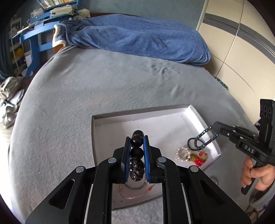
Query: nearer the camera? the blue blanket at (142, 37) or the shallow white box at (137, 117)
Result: shallow white box
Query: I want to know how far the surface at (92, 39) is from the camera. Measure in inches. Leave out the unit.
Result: 22.5
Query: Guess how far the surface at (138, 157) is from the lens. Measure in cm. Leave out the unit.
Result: 10.7
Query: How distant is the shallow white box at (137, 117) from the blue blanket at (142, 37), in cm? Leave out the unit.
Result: 69.7
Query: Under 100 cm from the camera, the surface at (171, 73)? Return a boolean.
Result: true
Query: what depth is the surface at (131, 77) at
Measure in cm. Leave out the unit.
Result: 41.8
